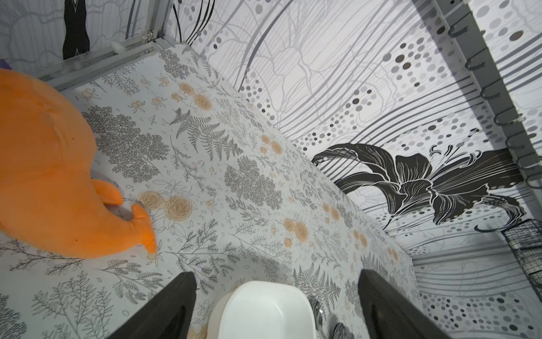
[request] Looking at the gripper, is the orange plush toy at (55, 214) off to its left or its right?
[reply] left
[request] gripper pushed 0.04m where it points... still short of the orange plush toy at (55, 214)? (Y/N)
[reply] Y
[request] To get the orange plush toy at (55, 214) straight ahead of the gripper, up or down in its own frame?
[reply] down
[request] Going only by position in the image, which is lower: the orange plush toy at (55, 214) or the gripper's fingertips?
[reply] the gripper's fingertips
